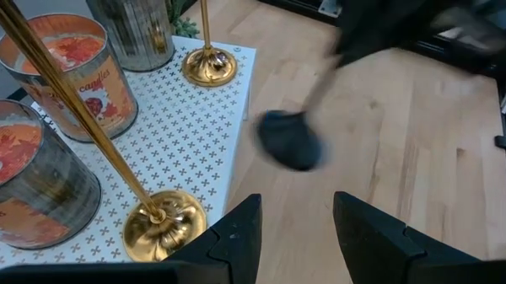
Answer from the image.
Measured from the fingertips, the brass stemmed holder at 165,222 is 14.5 cm away.
